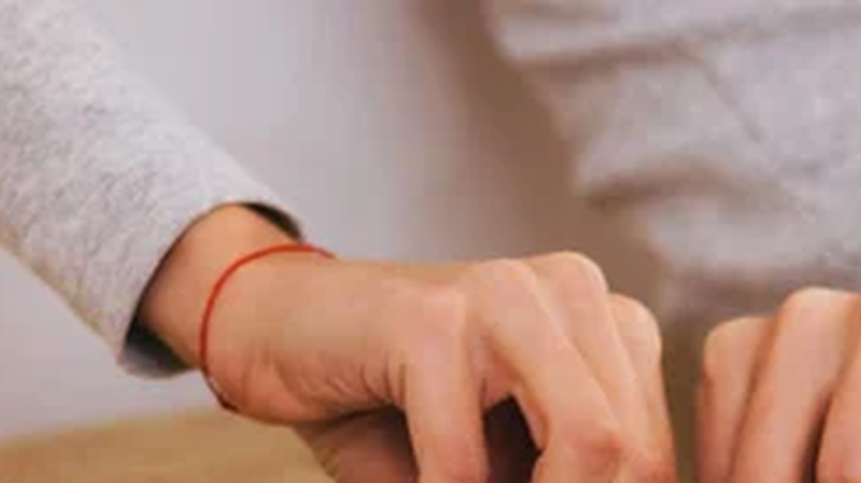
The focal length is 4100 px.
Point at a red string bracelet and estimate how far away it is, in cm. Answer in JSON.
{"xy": [222, 288], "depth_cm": 109.7}
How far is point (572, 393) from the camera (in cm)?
100.5
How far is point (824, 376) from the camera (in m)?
1.038
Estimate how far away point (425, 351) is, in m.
1.018
